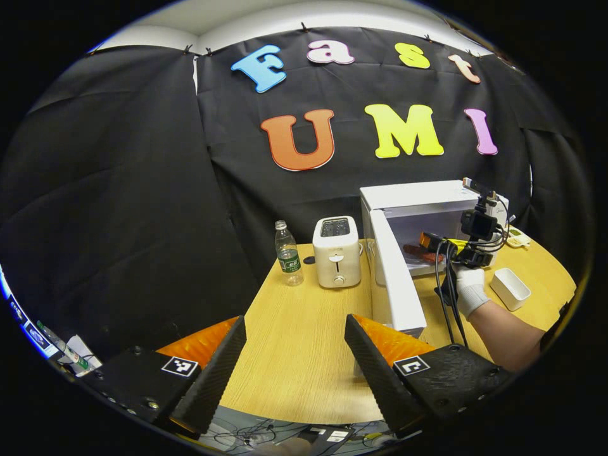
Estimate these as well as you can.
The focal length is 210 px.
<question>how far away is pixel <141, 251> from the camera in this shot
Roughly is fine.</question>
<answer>21 inches</answer>
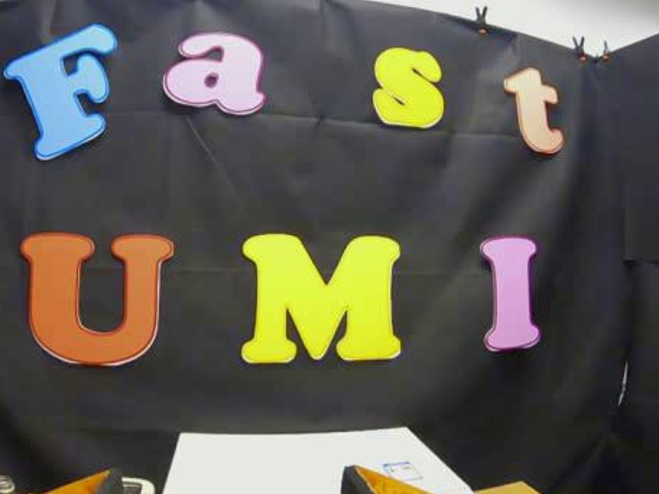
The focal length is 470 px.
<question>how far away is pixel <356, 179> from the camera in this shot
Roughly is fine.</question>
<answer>38 inches</answer>
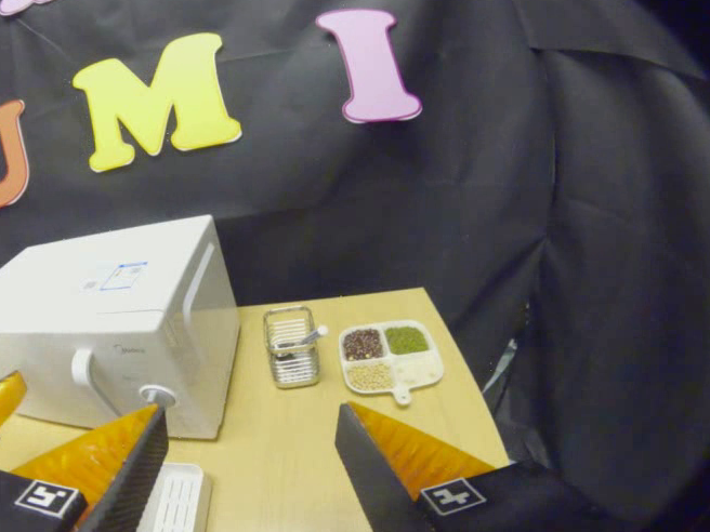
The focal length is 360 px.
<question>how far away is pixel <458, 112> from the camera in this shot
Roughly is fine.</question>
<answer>27 inches</answer>
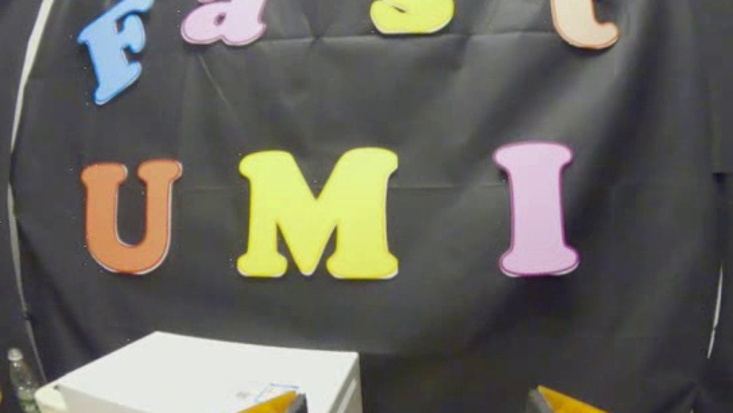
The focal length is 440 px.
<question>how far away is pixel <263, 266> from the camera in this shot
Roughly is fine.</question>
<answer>37 inches</answer>
